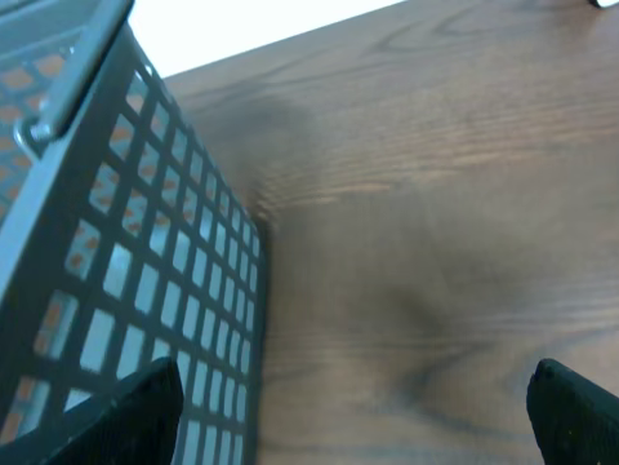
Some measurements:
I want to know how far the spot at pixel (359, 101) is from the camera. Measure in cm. 54.4 cm
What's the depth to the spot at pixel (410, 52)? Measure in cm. 55.7 cm
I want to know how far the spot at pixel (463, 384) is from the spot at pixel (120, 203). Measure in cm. 27.9 cm
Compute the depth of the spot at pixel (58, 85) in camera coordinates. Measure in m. 0.197 m
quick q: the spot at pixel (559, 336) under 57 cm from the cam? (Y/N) Y
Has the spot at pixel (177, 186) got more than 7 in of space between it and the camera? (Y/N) Y
